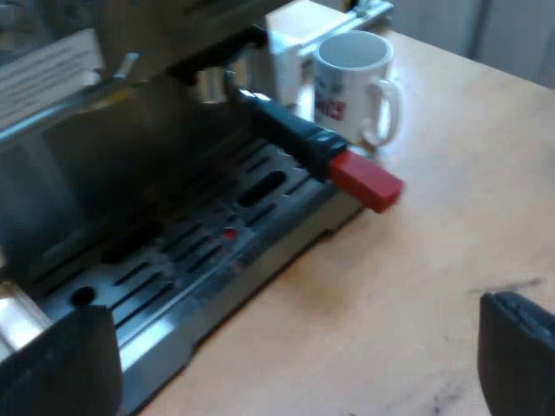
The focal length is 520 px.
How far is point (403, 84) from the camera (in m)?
0.672
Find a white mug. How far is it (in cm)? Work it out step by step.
Location: (351, 60)
Endpoints: (356, 30), (358, 141)
Size in pixels = sqrt((358 - 356)^2 + (141 - 30)^2) = 111 px
Physical size: about 11.9 cm
Depth = focal length * physical size / size in pixels = 520 * 11.9 / 111 = 55.7 cm
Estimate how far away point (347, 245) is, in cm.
48.6
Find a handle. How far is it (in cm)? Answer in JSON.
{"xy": [390, 91], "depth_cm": 52.1}
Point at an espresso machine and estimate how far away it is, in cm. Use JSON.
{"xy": [154, 204], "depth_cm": 45.2}
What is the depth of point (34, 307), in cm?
38.0
